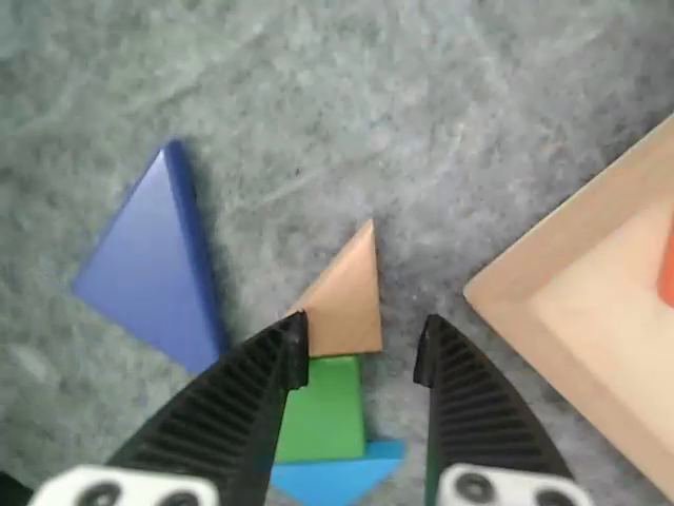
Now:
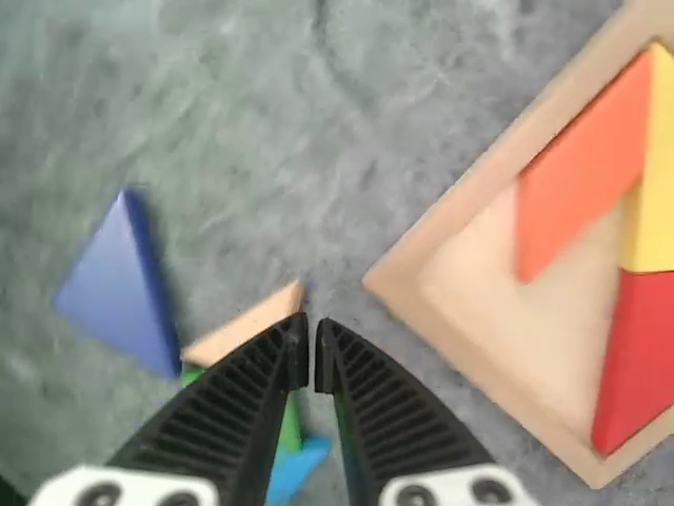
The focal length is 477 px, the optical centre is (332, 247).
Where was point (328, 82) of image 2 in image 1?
[459, 8]
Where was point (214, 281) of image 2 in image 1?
[275, 267]
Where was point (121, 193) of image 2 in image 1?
[165, 144]
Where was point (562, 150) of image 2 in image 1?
out of view
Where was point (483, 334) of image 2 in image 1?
[608, 355]
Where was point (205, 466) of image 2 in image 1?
on the gripper
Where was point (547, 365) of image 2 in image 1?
[673, 393]
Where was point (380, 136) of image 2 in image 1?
[520, 90]
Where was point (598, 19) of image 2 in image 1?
out of view
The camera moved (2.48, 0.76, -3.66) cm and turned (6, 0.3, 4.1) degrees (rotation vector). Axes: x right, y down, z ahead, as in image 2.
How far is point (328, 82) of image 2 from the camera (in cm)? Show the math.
In image 1: (459, 8)
Lens distortion: small
Corrected for the turn = (459, 8) rotated by (-6, -0.3, -4.1) degrees = (436, 60)
Shift in x = 436 − 328 = 108 px
Pixels from centre = 436 − 332 = 104 px
Depth = (focal length × move right − pixels from centre × move ahead) / shift = (477 × 2.48 − 104 × (-3.66)) / 108 = (1182.96 − (-380.64)) / 108 = 1563.6 / 108 = 14.5 cm
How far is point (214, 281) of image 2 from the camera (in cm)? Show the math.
In image 1: (275, 267)
Lens distortion: small
Corrected for the turn = (275, 267) rotated by (-6, -0.3, -4.1) degrees = (275, 322)
Shift in x = 275 − 214 = 61 px
Pixels from centre = 275 − 332 = -57 px
Depth = (focal length × move right − pixels from centre × move ahead) / shift = (477 × 2.48 − (-57) × (-3.66)) / 61 = (1182.96 − 208.62) / 61 = 974.34 / 61 = 16.0 cm
